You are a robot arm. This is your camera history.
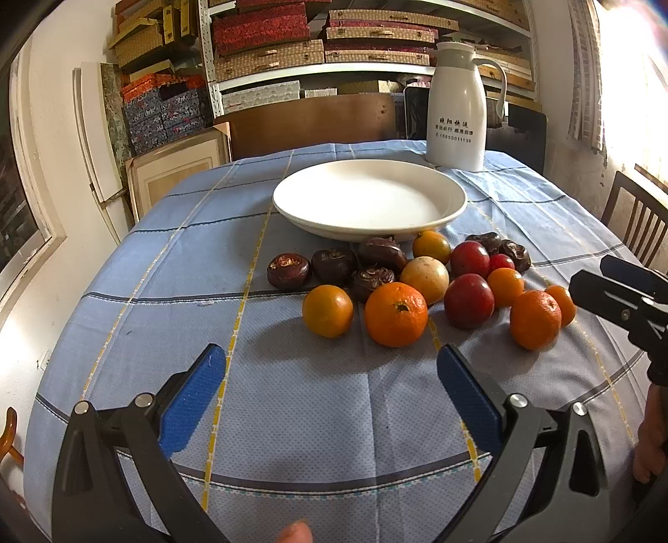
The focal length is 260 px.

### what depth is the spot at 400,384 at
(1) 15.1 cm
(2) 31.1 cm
(1) 15.1 cm

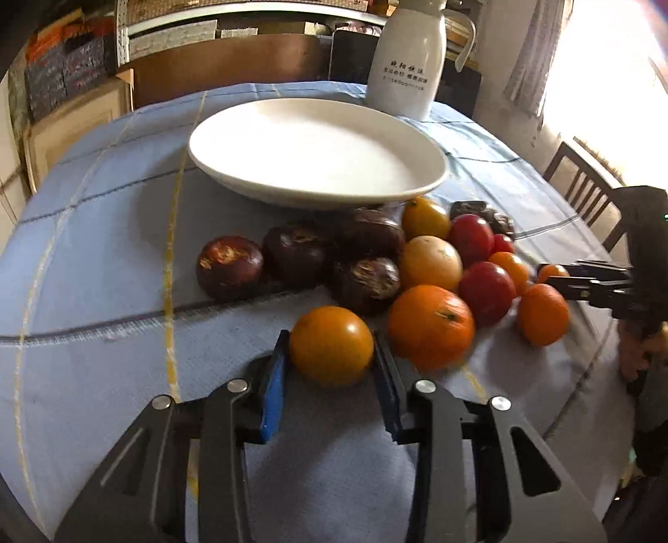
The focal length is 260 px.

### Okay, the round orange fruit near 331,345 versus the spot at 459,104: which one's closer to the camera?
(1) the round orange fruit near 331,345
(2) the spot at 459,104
(1) the round orange fruit near 331,345

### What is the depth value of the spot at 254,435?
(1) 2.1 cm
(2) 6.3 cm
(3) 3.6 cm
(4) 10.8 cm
(2) 6.3 cm

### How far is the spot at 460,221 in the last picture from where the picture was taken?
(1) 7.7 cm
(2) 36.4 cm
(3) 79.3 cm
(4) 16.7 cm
(4) 16.7 cm

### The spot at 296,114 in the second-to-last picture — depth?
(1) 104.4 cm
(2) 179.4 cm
(1) 104.4 cm

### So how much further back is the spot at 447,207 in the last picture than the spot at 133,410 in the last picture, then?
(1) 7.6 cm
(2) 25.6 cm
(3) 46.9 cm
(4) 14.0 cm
(4) 14.0 cm

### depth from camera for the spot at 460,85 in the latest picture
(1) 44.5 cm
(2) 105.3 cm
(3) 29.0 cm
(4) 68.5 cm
(2) 105.3 cm

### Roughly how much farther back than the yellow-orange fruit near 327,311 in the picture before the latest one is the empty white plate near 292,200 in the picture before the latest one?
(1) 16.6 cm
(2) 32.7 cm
(1) 16.6 cm

